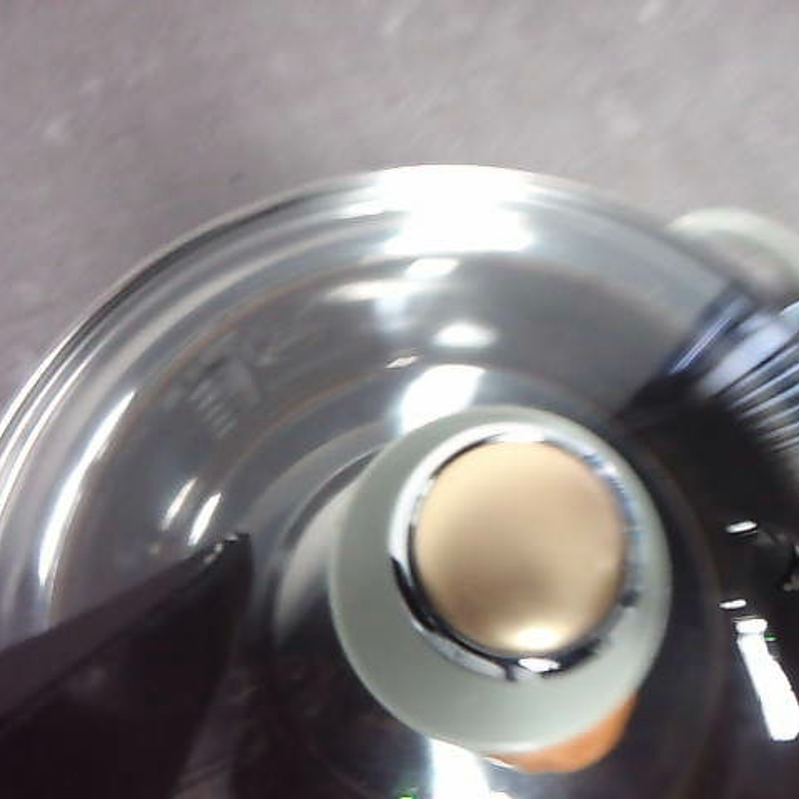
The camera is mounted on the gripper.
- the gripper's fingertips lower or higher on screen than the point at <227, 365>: lower
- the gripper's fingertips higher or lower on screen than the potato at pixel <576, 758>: higher
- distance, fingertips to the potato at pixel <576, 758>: 5 cm
